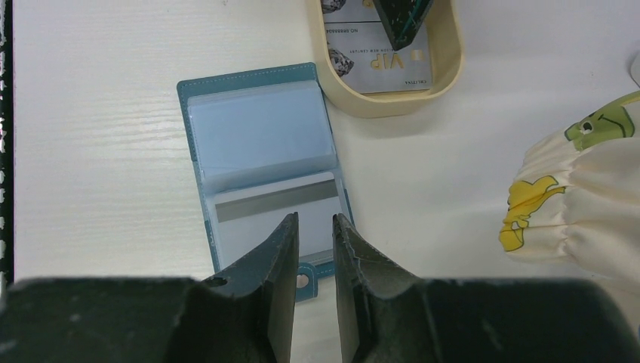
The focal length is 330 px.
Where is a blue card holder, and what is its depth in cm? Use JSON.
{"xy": [267, 170], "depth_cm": 22.9}
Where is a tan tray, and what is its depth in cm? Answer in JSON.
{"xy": [389, 103], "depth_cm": 21.8}
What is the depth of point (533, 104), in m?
0.285
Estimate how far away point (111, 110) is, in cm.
22.7
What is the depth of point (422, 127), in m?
0.264
